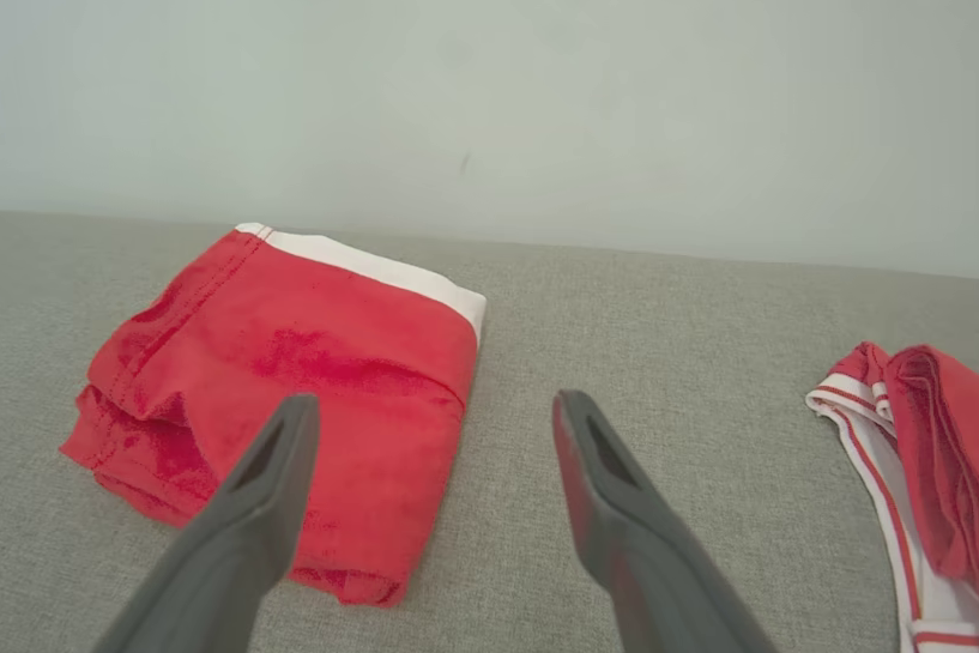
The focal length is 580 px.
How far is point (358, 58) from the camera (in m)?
0.494
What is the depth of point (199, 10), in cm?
49.4
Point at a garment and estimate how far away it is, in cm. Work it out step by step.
Location: (289, 350)
Edges: (109, 338), (453, 461)
Size in the image = √((453 - 109)² + (461 - 338)²) = 365 px
Real size ≈ 15.6 cm
Distance = focal length × real size / size in the image = 580 × 15.6 / 365 = 24.8 cm
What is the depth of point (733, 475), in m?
0.256
